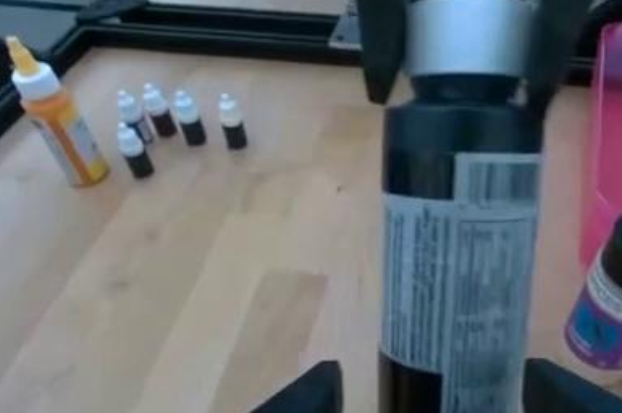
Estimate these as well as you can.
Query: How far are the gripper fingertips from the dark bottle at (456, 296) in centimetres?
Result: 1.9 centimetres
